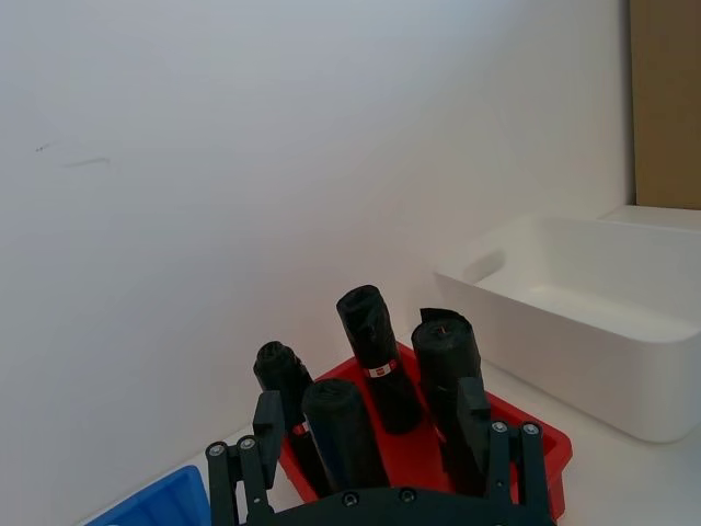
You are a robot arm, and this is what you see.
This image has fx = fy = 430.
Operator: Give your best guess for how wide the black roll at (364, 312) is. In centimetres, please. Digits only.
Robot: 3.7
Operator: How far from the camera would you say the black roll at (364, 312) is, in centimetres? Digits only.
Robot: 39.3
